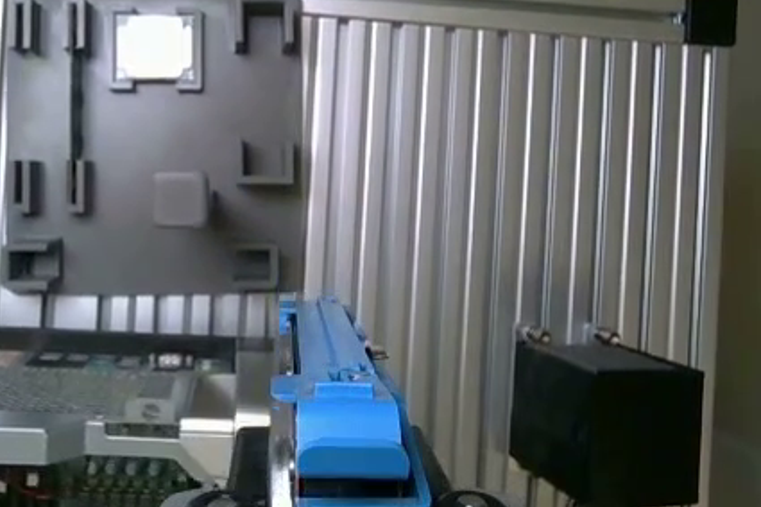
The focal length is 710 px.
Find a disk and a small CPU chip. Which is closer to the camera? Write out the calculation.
Disk: at (333, 439), depth ≈ 10.3 cm
Small CPU chip: at (153, 51), depth ≈ 48.5 cm
Comparison: 10.3 < 48.5
Closer to the camera: disk
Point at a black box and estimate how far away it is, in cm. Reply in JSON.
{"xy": [602, 420], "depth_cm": 41.7}
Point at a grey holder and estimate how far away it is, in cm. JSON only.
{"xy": [153, 142], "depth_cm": 49.8}
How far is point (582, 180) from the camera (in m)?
0.524
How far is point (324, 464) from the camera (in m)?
0.102
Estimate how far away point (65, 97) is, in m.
0.492
